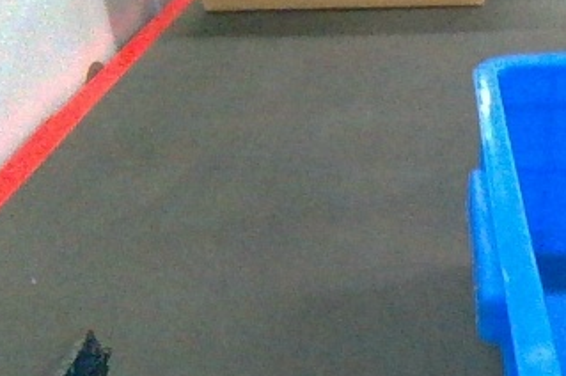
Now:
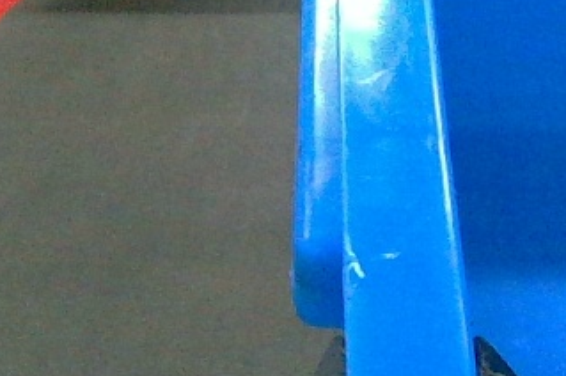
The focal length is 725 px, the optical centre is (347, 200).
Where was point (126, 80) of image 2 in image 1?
[264, 88]
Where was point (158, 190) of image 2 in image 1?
[302, 170]
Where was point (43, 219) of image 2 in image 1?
[210, 190]
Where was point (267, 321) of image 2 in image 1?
[404, 262]
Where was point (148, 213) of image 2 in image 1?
[296, 186]
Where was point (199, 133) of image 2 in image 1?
[331, 128]
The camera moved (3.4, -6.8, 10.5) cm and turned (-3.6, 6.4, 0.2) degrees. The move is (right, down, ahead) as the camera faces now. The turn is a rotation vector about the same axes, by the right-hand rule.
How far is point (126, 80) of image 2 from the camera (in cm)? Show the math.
In image 1: (264, 88)
Lens distortion: small
With the camera's turn undone = (264, 88) rotated by (3.6, -6.4, -0.2) degrees = (179, 39)
Shift in x = 179 − 126 = 53 px
Pixels from centre = 179 − 347 = -168 px
Depth = (focal length × move right − pixels from centre × move ahead) ÷ shift = (725 × 3.4 − (-168) × 10.5) ÷ 53 = (2465 − (-1764)) ÷ 53 = 4229 ÷ 53 = 79.8 cm
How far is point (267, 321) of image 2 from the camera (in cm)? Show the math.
In image 1: (404, 262)
Lens distortion: small
With the camera's turn undone = (404, 262) rotated by (3.6, -6.4, -0.2) degrees = (323, 216)
Shift in y = 216 − 321 = -105 px
Pixels from centre = 216 − 200 = 16 px
Depth = (focal length × move down − pixels from centre × move ahead) ÷ shift = (725 × (-6.8) − 16 × 10.5) ÷ (-105) = (-4930 − 168) ÷ (-105) = -5098 ÷ (-105) = 48.6 cm
